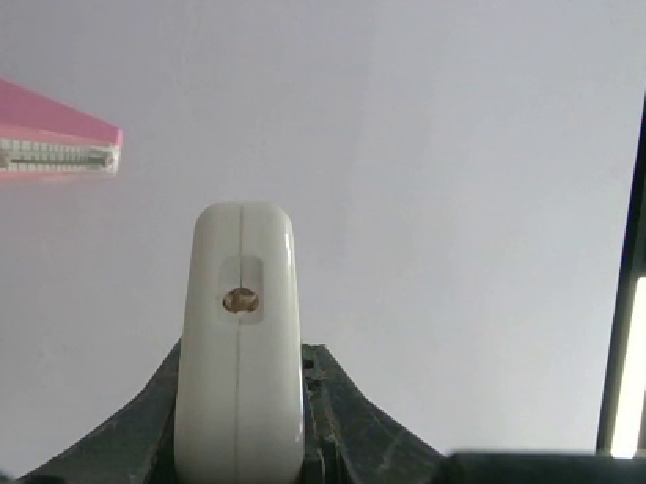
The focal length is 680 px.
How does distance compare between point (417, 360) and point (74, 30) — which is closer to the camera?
point (74, 30)

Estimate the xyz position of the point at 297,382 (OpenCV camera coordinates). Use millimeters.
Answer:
(-4, 19, 90)

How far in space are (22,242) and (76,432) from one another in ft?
0.792

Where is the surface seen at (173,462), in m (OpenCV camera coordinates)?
(-0.018, 0.026, 0.078)

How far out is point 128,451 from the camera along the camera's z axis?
8.1 centimetres

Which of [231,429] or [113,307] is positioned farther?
[113,307]

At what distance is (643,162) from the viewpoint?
2.576 meters

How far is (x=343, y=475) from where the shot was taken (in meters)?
0.073

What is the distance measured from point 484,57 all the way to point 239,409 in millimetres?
916

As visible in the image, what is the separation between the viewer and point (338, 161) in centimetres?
88.2

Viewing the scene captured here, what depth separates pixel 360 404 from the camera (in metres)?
0.103

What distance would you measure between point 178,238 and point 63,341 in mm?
187

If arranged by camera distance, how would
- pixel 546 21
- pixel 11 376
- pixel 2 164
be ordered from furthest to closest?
pixel 546 21, pixel 11 376, pixel 2 164

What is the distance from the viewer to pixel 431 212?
92.3cm

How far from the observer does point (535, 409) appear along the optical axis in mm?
984

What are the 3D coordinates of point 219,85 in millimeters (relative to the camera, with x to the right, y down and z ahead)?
(-129, -192, 834)

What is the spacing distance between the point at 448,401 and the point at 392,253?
22.3 centimetres

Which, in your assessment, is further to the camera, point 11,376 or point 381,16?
point 381,16

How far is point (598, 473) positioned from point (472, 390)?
3.144 ft

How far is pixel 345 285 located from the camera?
893 millimetres

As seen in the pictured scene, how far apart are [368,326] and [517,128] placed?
339 mm

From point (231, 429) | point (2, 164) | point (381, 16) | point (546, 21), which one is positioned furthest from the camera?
point (546, 21)

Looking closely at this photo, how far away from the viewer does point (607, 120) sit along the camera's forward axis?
992mm
